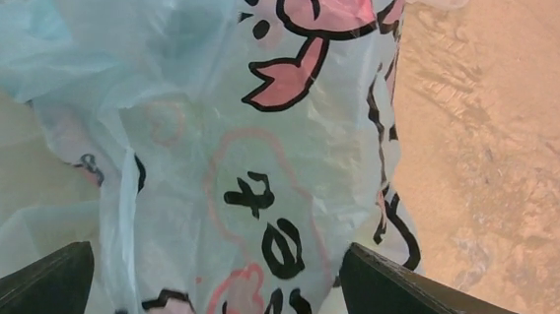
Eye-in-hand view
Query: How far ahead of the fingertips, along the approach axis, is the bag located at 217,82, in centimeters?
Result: Approx. 3.2 centimeters.
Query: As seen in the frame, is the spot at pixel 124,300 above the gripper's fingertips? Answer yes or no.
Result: No.
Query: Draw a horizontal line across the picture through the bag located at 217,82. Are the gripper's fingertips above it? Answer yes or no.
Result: No.
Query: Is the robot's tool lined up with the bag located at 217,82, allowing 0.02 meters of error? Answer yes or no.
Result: No.
